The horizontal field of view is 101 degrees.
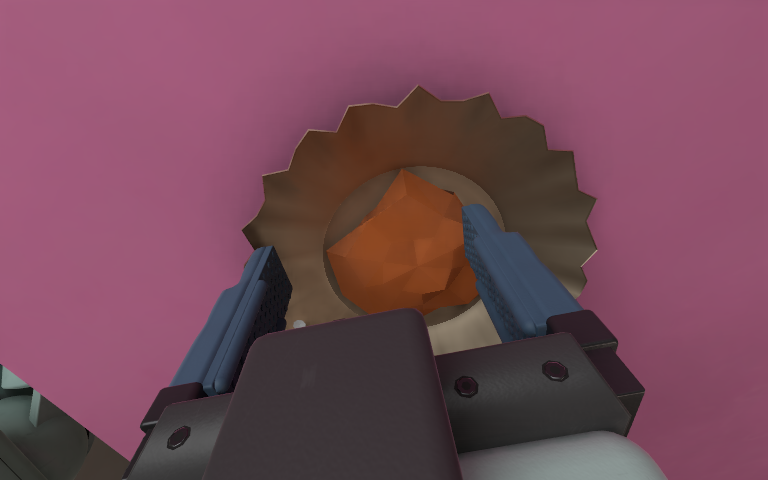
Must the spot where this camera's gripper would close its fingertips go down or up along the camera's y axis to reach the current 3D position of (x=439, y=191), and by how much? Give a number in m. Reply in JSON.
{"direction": "up", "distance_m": 0.032}

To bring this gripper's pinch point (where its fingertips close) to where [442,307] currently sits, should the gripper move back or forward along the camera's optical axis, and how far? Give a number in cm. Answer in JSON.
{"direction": "forward", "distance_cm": 5.8}

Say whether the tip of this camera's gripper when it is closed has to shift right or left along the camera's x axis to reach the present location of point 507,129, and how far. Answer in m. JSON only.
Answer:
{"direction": "right", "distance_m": 0.063}

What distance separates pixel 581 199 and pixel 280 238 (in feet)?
0.51

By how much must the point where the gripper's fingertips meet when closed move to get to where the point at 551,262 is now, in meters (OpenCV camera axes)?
(0.104, 0.008, 0.027)

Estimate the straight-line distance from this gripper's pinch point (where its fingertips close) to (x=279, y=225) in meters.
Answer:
0.05

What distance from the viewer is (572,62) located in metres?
0.15

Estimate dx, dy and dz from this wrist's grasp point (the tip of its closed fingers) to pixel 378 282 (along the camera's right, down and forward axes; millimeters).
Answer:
(3, 21, 34)

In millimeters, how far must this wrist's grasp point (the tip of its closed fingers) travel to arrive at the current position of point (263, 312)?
58

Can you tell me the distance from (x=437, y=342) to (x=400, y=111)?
6.06 inches

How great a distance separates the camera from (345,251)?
185mm

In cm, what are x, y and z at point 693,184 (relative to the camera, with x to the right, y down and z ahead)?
(18.5, -3.3, 19.0)

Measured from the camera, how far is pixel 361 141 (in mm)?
149

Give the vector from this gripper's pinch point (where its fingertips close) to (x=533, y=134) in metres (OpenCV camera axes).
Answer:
(0.074, -0.053, -0.013)

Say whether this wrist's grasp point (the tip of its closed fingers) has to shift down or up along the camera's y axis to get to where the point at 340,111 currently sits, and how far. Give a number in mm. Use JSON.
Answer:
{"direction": "up", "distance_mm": 68}

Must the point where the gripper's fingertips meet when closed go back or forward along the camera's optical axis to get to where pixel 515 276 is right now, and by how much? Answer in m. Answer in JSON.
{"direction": "back", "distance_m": 0.056}

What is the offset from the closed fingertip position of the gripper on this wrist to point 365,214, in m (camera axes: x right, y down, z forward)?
(-0.005, -0.019, 0.025)

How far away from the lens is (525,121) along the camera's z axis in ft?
0.46

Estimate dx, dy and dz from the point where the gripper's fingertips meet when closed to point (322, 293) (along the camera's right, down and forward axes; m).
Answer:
(-0.033, 0.029, 0.042)

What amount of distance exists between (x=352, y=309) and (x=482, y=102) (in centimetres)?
14.5
